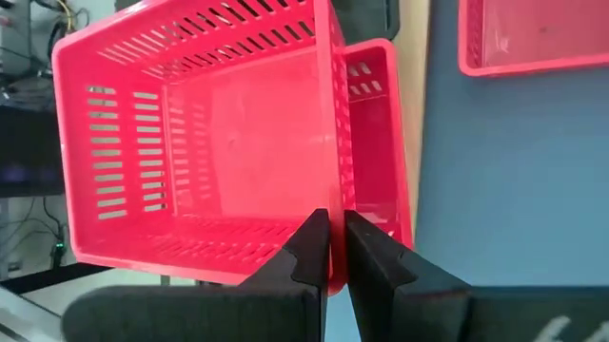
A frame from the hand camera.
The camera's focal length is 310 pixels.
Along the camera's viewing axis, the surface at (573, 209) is 19 centimetres out.
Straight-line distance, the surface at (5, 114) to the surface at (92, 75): 210 centimetres.
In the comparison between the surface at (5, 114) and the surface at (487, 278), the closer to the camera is the surface at (487, 278).
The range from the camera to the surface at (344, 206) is 11 centimetres.
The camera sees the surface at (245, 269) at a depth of 14 centimetres.
